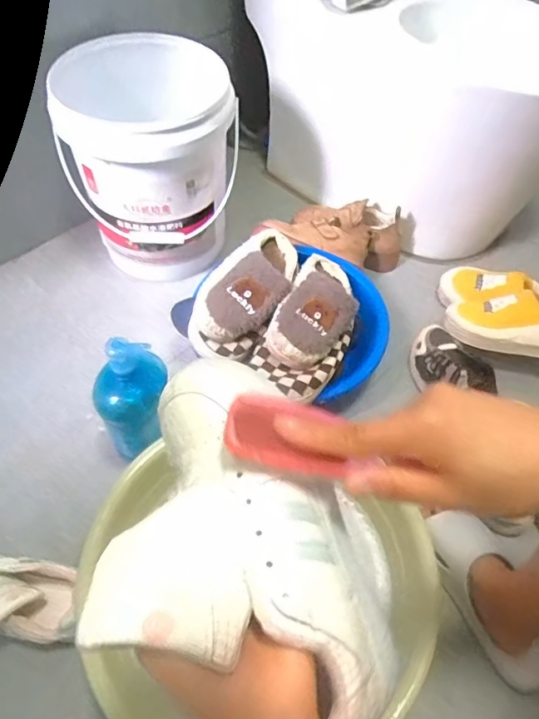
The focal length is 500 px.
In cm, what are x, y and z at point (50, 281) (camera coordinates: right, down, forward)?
(-44.2, -15.7, 100.2)

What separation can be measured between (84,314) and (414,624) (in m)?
0.766

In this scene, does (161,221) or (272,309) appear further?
(161,221)

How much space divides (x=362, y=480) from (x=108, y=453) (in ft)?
2.022

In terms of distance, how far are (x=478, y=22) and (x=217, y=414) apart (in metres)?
1.102

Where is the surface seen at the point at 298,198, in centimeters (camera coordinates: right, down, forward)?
(6.9, -38.8, 119.7)

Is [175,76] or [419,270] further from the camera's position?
[419,270]

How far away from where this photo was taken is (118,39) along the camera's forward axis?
35.06 inches

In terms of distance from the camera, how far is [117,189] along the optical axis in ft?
2.723

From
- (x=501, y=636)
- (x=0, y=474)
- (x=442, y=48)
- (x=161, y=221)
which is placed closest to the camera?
(x=501, y=636)

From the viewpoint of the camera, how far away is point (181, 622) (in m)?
0.235

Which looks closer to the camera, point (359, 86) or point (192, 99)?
point (192, 99)

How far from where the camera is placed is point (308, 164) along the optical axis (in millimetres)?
1154

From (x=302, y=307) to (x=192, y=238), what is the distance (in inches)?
11.35

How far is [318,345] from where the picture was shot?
752mm

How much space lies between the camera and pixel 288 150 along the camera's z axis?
114.4 centimetres

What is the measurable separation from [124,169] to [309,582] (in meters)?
0.729

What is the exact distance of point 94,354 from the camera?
90.8cm

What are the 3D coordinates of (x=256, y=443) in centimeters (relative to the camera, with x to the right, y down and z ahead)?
(-0.7, 4.8, 28.0)

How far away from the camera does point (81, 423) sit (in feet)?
2.730

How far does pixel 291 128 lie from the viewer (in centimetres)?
110.2

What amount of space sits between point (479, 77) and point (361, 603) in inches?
42.02

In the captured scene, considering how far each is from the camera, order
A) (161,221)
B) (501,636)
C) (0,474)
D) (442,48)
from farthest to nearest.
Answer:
(442,48) → (161,221) → (0,474) → (501,636)
